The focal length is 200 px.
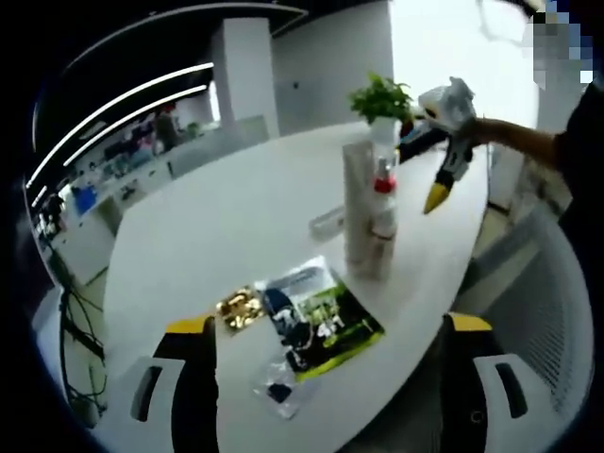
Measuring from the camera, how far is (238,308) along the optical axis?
254 millimetres

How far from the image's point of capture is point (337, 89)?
221.4 centimetres

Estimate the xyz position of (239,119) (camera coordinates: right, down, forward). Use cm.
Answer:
(-107.2, -148.4, 217.0)

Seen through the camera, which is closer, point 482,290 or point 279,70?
point 482,290

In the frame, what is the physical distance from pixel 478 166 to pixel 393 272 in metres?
0.776

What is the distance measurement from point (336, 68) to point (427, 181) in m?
2.520

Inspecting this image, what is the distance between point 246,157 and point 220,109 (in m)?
2.116

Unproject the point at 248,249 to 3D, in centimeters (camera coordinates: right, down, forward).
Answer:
(-13.3, 3.1, 35.1)

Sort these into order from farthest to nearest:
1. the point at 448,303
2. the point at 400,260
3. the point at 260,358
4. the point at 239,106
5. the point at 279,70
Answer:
1. the point at 279,70
2. the point at 239,106
3. the point at 400,260
4. the point at 448,303
5. the point at 260,358

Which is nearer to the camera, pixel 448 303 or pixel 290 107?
pixel 448 303

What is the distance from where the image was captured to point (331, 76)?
2.124m

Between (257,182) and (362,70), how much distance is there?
2.346 m

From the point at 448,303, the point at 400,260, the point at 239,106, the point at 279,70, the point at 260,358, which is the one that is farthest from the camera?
the point at 279,70

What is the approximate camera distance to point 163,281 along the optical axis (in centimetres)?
29.5

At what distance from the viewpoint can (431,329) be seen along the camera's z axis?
0.202 metres

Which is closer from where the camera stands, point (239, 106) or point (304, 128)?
point (239, 106)

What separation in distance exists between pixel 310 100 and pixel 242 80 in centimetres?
109.0

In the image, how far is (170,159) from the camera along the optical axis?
92.3cm

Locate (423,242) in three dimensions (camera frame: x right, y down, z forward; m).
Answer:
(0.183, 0.017, 0.327)

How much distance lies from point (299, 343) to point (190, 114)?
16.361 feet

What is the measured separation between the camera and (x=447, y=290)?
9.56 inches

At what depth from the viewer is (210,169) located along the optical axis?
81.9cm

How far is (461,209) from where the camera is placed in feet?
1.301
